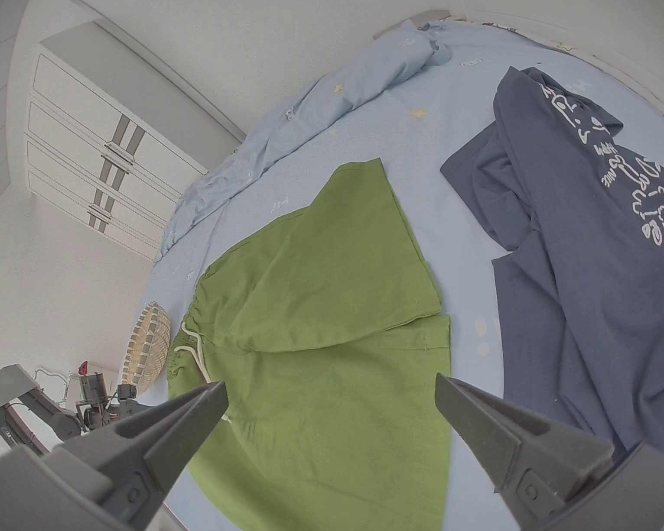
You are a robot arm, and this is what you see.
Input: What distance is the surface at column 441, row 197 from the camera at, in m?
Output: 0.255 m or so.
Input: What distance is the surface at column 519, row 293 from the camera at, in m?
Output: 0.159 m or so.
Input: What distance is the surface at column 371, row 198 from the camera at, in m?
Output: 0.308 m or so.
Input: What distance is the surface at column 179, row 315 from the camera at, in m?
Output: 0.536 m or so.
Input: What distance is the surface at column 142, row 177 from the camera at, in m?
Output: 1.189 m or so.
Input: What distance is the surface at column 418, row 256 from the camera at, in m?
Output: 0.232 m or so.
